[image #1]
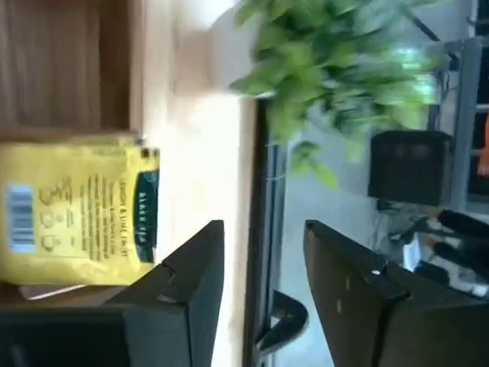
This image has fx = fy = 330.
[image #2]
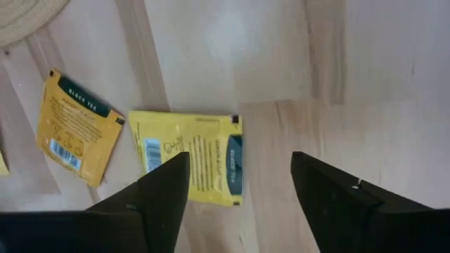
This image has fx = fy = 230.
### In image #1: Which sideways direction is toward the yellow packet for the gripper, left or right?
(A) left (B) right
A

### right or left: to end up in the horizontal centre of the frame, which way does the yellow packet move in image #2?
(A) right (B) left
A

